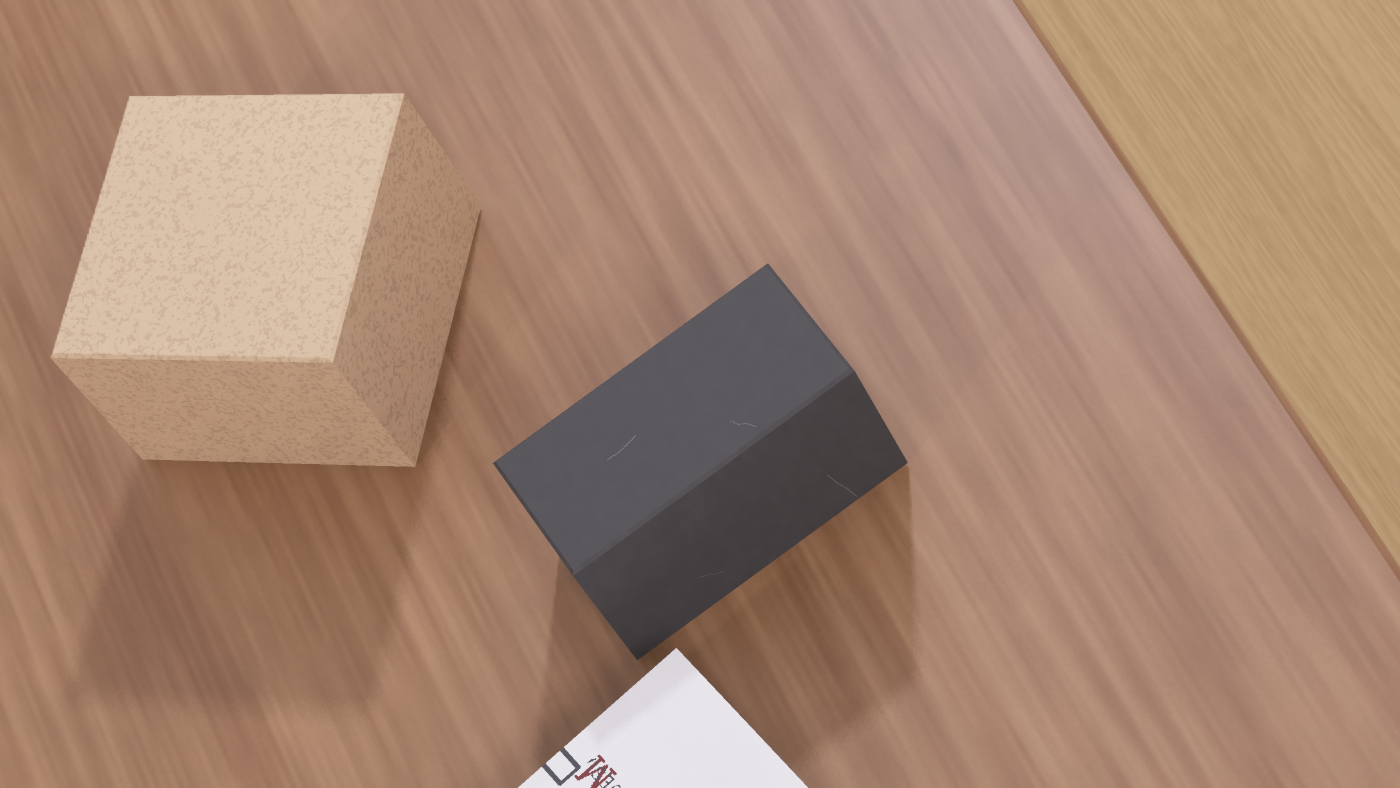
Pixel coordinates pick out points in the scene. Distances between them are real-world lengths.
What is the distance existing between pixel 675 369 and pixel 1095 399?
9.4 centimetres

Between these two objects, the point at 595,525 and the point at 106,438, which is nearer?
the point at 595,525

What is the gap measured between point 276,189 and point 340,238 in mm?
24

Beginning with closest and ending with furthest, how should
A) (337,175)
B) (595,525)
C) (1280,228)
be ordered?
(595,525) → (337,175) → (1280,228)

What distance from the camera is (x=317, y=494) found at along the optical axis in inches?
37.51

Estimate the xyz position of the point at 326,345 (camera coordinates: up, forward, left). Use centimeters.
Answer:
(1.1, 90.8, 8.4)

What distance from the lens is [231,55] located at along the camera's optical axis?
1.028m

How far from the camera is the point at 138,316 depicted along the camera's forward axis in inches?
36.59

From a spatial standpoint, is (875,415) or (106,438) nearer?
(875,415)

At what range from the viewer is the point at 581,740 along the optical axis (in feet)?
2.865

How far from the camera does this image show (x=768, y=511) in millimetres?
889

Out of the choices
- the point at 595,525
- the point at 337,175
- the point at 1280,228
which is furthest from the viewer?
the point at 1280,228

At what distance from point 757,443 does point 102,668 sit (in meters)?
0.179

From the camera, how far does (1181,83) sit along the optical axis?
70.41 inches

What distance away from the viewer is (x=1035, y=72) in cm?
94.7

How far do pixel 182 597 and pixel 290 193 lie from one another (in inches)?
3.90

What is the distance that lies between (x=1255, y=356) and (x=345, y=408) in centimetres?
20.6

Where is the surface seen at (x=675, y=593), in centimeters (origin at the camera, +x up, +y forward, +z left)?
(-4.4, 89.2, 0.5)

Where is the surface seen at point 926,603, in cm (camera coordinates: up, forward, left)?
(-4.6, 88.6, -4.9)

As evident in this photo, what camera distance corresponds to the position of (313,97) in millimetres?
945

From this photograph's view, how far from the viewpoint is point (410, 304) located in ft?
3.093

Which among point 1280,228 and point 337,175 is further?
point 1280,228

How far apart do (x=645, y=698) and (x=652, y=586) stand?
0.026m
